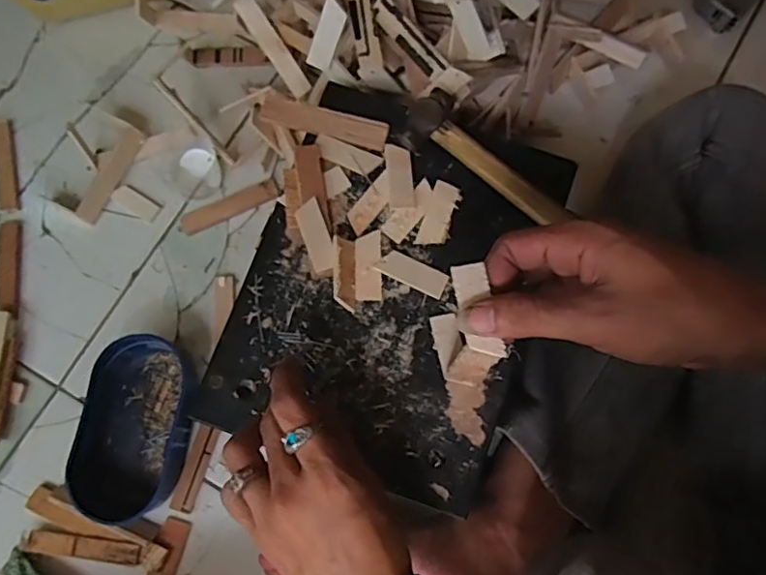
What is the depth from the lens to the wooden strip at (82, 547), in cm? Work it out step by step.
Edge pixels: (22, 541), (143, 556)
Actual size across the view ≈ 10.6 cm
Apparent size = √((143 − 22)² + (556 − 541)²) = 122 px
Focal length ≈ 570 px
Depth = focal length × actual size ÷ apparent size = 570 × 10.6 ÷ 122 = 49.5 cm
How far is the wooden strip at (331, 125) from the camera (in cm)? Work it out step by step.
Edge pixels: (259, 105), (386, 140)
Actual size across the view ≈ 10.1 cm
Apparent size = √((386 − 259)² + (140 − 105)²) = 132 px
Depth = focal length × actual size ÷ apparent size = 570 × 10.1 ÷ 132 = 43.6 cm
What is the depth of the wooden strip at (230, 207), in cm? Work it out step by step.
Edge pixels: (180, 228), (278, 187)
Actual size across the view ≈ 10.4 cm
Apparent size = √((278 − 180)² + (228 − 187)²) = 106 px
Depth = focal length × actual size ÷ apparent size = 570 × 10.4 ÷ 106 = 55.9 cm
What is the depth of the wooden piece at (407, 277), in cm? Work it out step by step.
Edge pixels: (380, 259), (446, 290)
Actual size across the view ≈ 5.3 cm
Apparent size = √((446 − 380)² + (290 − 259)²) = 73 px
Depth = focal length × actual size ÷ apparent size = 570 × 5.3 ÷ 73 = 41.4 cm
